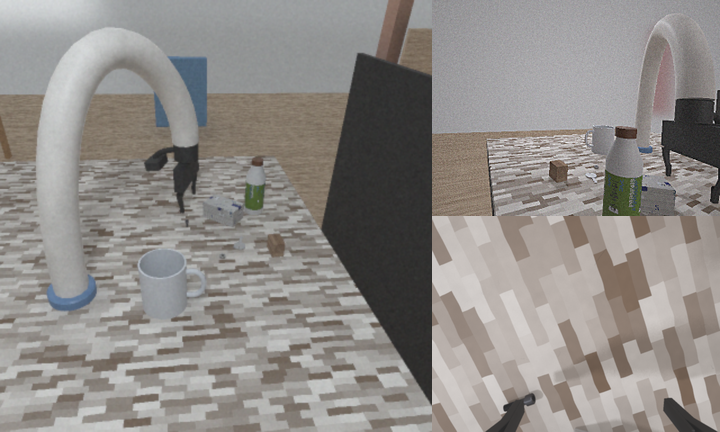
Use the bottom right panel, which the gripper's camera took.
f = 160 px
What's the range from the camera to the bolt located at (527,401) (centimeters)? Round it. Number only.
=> 13
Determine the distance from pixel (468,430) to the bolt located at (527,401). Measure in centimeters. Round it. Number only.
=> 7
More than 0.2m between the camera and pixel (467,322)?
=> nope
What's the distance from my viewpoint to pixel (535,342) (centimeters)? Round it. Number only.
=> 13
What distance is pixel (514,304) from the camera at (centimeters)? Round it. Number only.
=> 13
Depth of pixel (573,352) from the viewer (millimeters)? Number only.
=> 134
